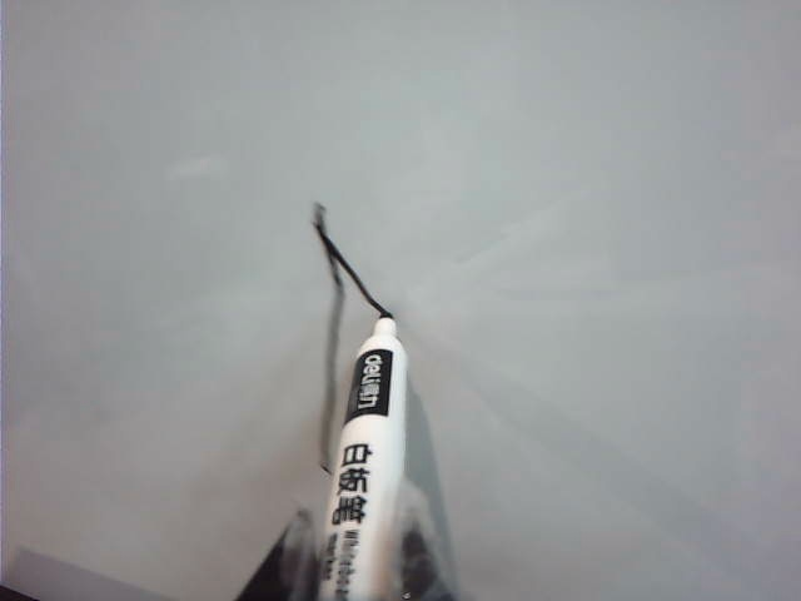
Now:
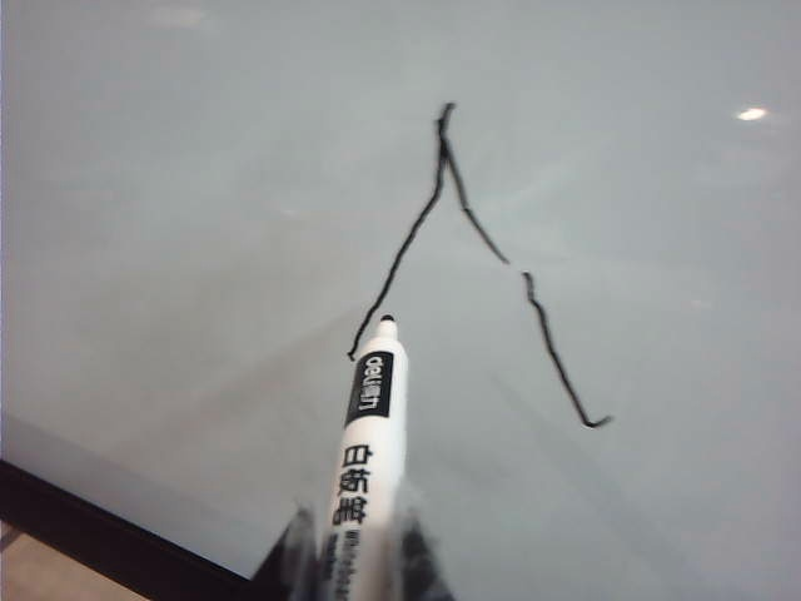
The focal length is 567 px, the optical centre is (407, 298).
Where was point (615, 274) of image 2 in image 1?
[538, 334]
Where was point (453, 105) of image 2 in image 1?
[324, 209]
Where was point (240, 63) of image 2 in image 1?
[140, 218]
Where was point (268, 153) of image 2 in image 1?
[189, 292]
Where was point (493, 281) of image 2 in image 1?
[425, 367]
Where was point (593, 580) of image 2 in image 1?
out of view
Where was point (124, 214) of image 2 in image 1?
[102, 376]
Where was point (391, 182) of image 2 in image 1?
[297, 292]
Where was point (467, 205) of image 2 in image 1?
[372, 298]
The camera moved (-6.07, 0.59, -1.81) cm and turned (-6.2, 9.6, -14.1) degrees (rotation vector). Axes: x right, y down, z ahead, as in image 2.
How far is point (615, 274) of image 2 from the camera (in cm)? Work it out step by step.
Match in image 1: (538, 334)
Lens distortion: small
With the camera's turn undone = (538, 334) rotated by (6.2, -9.6, 14.1) degrees = (436, 291)
Disparity in x = 436 − 615 = -179 px
Pixels from centre = 436 − 407 = 29 px
Depth = (focal length × move right − pixels from centre × move ahead) ÷ disparity = (567 × (-6.07) − 29 × (-1.81)) ÷ (-179) = (-3441.69 − (-52.49)) ÷ (-179) = -3389.2 ÷ (-179) = 18.9 cm
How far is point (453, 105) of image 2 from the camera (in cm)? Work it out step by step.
Match in image 1: (324, 209)
Lens distortion: small
With the camera's turn undone = (324, 209) rotated by (6.2, -9.6, 14.1) degrees = (255, 110)
Disparity in x = 255 − 453 = -198 px
Pixels from centre = 255 − 407 = -152 px
Depth = (focal length × move right − pixels from centre × move ahead) ÷ disparity = (567 × (-6.07) − (-152) × (-1.81)) ÷ (-198) = (-3441.69 − 275.12) ÷ (-198) = -3716.81 ÷ (-198) = 18.8 cm
